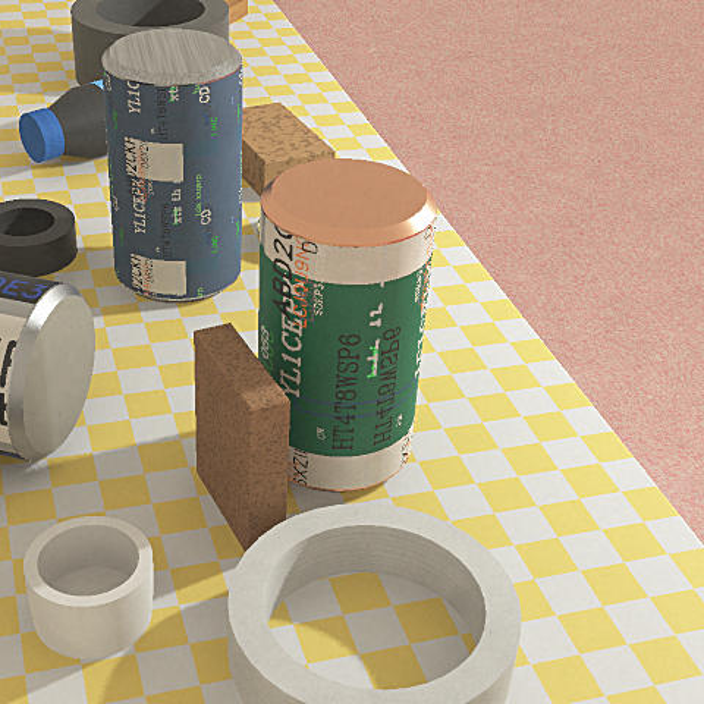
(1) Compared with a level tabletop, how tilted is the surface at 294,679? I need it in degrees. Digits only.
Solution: 0
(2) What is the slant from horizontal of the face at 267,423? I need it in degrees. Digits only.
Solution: 90
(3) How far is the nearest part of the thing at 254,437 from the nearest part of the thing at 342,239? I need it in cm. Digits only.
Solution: 1
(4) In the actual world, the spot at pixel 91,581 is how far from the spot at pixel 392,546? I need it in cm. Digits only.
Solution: 11
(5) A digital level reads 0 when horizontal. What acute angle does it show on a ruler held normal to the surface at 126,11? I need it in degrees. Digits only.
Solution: 0
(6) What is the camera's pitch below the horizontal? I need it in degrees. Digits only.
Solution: 34
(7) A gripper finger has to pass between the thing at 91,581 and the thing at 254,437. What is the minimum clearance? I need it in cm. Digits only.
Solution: 4
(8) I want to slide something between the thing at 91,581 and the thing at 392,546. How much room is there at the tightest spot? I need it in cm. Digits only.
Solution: 3
